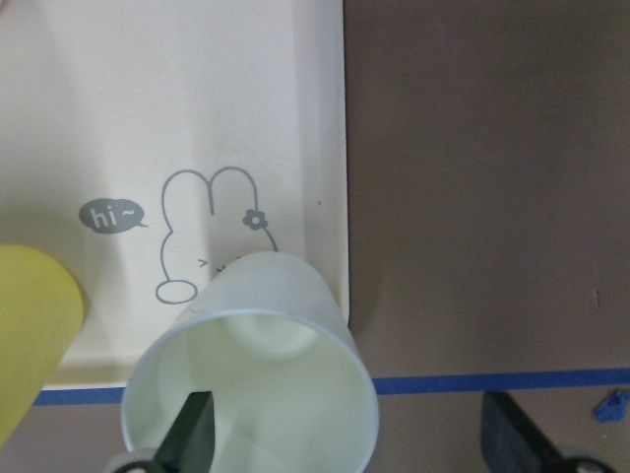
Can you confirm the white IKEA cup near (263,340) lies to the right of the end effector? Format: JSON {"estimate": false}
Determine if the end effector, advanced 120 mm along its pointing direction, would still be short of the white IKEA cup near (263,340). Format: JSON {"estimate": false}
